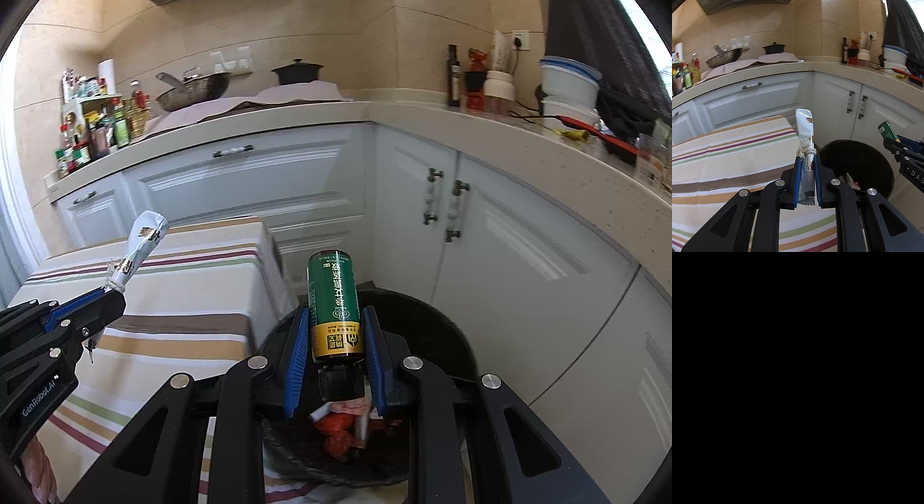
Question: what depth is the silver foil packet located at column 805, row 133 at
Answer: 5.1 inches

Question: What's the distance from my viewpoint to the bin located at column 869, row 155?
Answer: 14.8 inches

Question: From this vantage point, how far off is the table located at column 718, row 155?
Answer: 11.0 inches

